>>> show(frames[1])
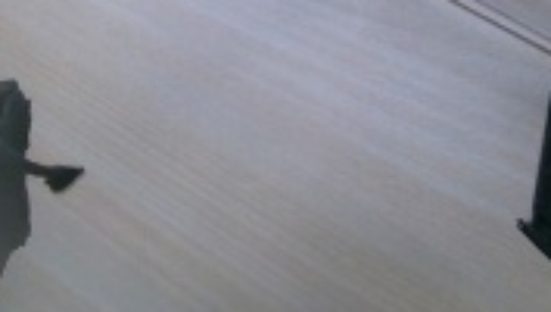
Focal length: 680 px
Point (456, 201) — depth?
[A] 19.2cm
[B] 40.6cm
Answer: A
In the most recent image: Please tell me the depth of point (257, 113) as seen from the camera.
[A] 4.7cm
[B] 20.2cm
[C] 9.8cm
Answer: B
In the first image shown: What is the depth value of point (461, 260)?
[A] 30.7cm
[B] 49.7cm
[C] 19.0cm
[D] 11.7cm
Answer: C
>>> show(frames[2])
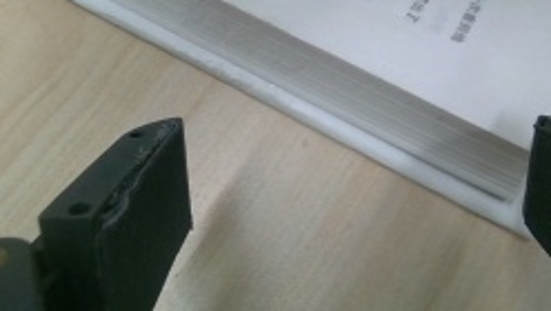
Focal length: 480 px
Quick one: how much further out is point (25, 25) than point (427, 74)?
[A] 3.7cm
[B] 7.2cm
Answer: A
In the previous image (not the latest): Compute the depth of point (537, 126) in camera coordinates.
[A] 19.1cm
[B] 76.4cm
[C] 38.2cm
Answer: A
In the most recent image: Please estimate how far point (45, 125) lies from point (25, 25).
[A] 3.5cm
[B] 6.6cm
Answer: A
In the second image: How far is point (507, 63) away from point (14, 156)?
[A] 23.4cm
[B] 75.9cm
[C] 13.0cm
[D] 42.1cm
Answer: C
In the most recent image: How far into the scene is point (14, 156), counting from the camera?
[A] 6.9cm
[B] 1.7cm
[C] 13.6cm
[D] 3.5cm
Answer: C
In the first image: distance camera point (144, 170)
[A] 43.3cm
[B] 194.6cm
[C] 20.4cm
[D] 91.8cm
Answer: C
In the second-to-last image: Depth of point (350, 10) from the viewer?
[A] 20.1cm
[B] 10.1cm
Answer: A
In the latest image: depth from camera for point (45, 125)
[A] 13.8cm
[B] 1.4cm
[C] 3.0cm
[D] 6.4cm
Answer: A
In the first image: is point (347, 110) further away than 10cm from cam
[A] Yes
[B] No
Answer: A
